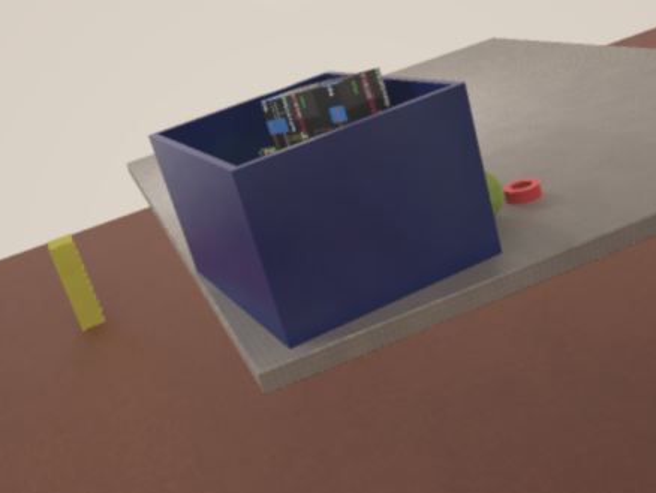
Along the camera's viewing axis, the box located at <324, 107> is 116.3 cm out.
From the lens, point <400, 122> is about 103.5 cm away.
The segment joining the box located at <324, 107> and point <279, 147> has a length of 14.5 cm.
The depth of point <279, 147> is 128.7 cm.
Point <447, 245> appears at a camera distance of 109.4 cm.
